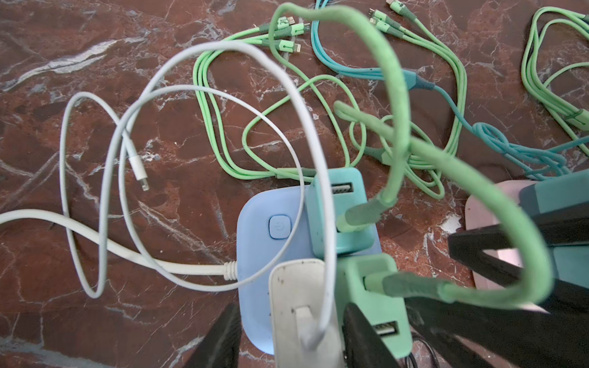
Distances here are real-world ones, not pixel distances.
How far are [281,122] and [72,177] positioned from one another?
0.581 ft

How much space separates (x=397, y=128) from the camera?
0.06 metres

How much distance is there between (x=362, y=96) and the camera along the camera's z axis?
0.23 m

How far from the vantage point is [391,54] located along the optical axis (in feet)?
0.18

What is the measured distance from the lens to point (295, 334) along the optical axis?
0.280 feet

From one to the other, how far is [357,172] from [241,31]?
205 mm

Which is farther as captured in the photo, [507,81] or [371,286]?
[507,81]

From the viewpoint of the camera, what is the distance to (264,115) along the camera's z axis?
21.2cm

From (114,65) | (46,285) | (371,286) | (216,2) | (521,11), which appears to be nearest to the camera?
(371,286)

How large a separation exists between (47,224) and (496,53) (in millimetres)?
456

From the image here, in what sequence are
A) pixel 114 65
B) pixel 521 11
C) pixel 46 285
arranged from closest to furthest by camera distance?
pixel 46 285 < pixel 114 65 < pixel 521 11

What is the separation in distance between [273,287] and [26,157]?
0.783ft

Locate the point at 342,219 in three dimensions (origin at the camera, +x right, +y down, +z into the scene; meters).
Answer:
(0.022, 0.015, 0.105)

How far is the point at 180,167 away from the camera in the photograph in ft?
0.64

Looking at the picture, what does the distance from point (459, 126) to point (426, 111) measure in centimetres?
3.3

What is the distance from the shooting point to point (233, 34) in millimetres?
230

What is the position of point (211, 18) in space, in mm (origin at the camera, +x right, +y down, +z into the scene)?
(-86, -162, 241)

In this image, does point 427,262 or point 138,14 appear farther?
point 138,14

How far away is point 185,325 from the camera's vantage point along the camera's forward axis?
0.532ft

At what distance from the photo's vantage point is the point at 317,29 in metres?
0.24

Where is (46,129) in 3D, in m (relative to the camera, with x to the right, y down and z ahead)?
(-0.211, -0.043, 0.194)

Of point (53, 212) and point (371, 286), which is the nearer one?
point (371, 286)

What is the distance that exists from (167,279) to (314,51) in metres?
0.23
